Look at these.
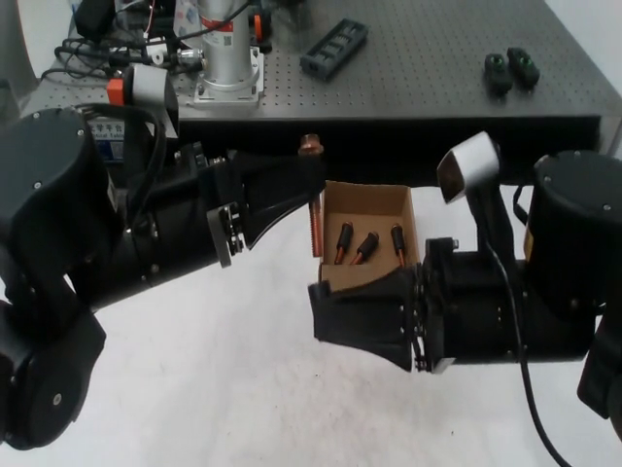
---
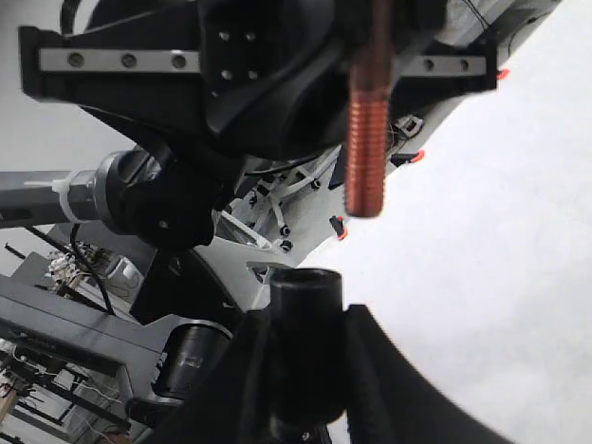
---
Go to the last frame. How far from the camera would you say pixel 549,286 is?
14.7 inches
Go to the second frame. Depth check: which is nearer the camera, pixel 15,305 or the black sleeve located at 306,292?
the black sleeve located at 306,292
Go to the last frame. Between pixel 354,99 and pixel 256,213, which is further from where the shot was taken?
pixel 256,213
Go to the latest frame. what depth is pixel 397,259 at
21.4 inches
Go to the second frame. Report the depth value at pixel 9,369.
103.2 inches
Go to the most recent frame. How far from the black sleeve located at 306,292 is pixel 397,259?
18.0 inches
